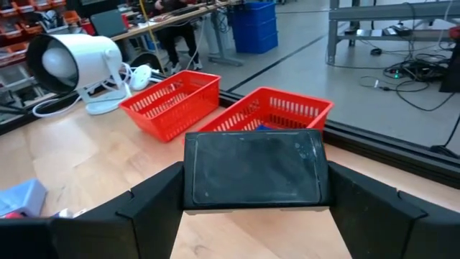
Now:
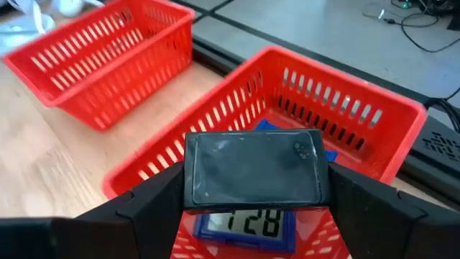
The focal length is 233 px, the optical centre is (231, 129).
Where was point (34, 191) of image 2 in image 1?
[130, 171]
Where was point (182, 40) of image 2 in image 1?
[211, 93]
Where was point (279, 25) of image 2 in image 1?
hidden
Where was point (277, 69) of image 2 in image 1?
[267, 99]
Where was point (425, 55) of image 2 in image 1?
[422, 112]
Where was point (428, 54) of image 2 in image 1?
[425, 112]
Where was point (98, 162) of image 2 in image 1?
[166, 156]
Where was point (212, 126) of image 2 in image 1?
[231, 127]
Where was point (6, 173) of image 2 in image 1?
[113, 165]
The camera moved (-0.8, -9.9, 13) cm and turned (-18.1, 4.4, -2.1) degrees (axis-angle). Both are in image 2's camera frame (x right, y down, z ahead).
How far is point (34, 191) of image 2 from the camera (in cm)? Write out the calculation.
Match in image 1: (130, 171)
Lens distortion: small
With the camera's turn undone = (130, 171) rotated by (18.1, -4.4, 2.1) degrees = (108, 93)
Parallax in y = 93 - 191 = -98 px
Pixels from centre = 93 - 129 = -36 px
Depth = (focal length * move down - pixels from centre * move ahead) / parallax = (233 * (-9.9) - (-36) * 13) / (-98) = (-2306.7 - (-468)) / (-98) = -1838.7 / (-98) = 18.8 cm
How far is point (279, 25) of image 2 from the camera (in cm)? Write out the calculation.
Match in image 1: hidden, so can't triangulate
Depth ~ 182.9 cm
